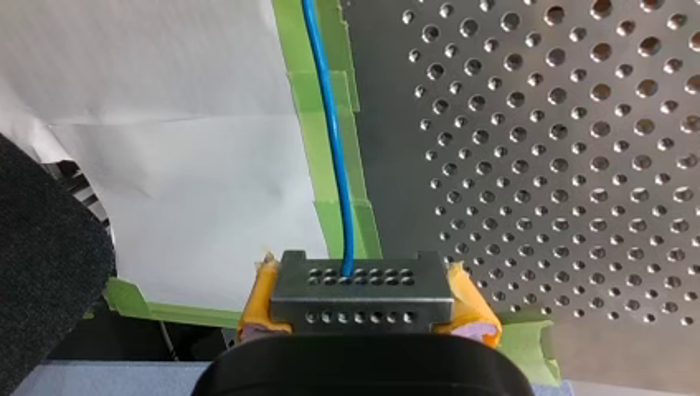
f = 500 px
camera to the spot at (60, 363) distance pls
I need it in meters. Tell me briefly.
Measured from the camera, the spot at (60, 363) is 0.495 meters away.
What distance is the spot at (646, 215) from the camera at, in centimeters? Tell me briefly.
The spot at (646, 215) sits 27.5 centimeters from the camera.
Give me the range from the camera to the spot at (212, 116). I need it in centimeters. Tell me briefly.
Relative to the camera, the spot at (212, 116) sits at a depth of 35.2 centimeters.
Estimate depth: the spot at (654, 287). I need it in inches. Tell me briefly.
The depth of the spot at (654, 287) is 11.8 inches.
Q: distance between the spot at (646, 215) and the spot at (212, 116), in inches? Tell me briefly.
The estimated distance from the spot at (212, 116) to the spot at (646, 215) is 11.1 inches.
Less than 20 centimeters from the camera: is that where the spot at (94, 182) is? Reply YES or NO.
NO
